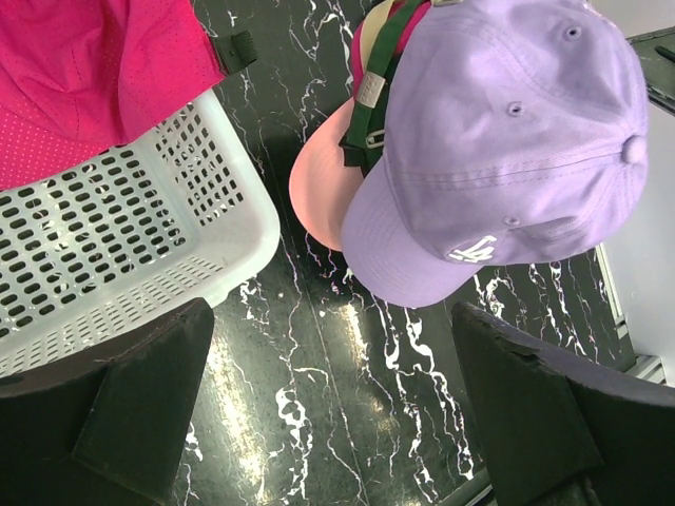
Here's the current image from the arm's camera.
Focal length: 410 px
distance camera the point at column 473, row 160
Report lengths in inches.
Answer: 9.1
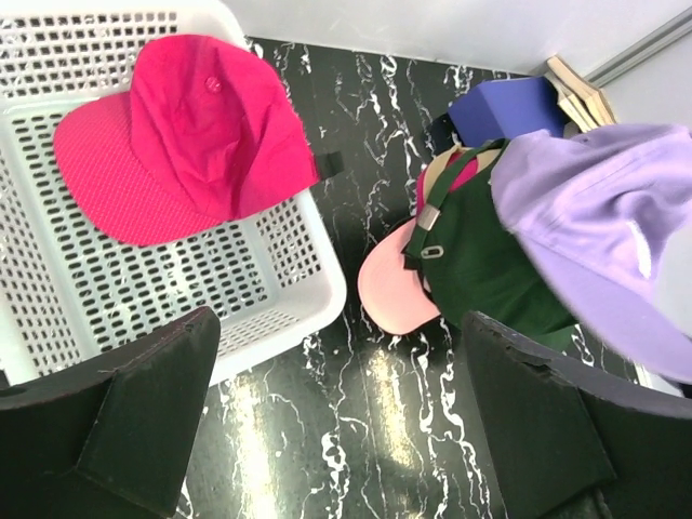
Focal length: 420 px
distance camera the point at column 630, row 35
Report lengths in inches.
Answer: 27.6
